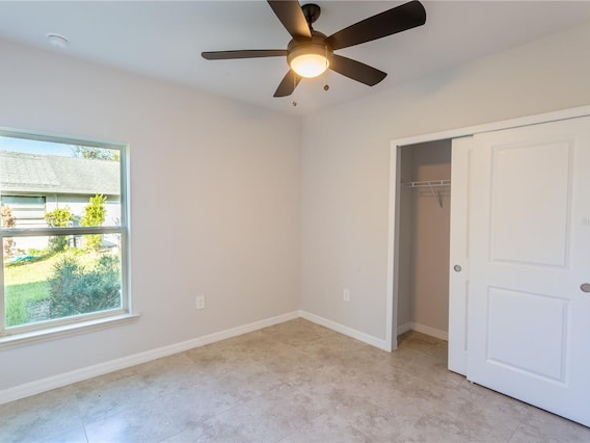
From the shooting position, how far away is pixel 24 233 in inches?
93.7

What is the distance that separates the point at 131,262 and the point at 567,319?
133 inches

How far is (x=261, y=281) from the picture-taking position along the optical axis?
3.77 m

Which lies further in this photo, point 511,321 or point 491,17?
point 511,321

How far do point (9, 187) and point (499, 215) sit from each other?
370 cm

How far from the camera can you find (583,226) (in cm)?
211

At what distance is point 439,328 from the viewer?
357 centimetres

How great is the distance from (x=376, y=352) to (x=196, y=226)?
219cm

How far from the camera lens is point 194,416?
215 cm

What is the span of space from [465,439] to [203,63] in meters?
3.24

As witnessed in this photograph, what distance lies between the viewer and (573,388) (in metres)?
2.17

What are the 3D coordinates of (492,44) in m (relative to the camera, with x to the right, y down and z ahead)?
(1.42, -1.28, 2.33)

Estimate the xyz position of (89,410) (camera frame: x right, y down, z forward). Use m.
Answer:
(-1.44, 1.32, 2.18)

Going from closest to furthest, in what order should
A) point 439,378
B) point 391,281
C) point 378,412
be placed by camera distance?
point 378,412 → point 439,378 → point 391,281

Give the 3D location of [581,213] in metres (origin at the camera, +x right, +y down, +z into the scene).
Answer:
(1.86, -0.05, 2.12)

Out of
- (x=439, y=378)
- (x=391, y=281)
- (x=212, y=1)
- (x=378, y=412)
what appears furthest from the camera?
(x=391, y=281)

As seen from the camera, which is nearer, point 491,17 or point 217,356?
point 491,17

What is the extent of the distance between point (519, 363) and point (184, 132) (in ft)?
11.2

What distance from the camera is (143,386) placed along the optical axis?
8.17ft

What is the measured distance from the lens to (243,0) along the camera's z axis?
1.81m

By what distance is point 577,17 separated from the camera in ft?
6.62

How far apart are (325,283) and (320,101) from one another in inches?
82.7

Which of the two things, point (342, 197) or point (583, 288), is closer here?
point (583, 288)
